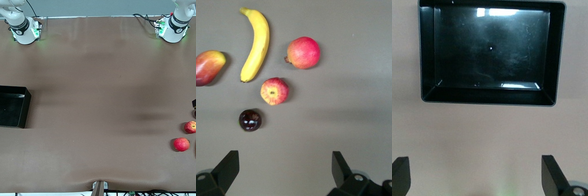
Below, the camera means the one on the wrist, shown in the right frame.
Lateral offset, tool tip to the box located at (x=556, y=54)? 17.4 cm right
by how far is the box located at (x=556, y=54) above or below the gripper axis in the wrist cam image 7.3 cm up
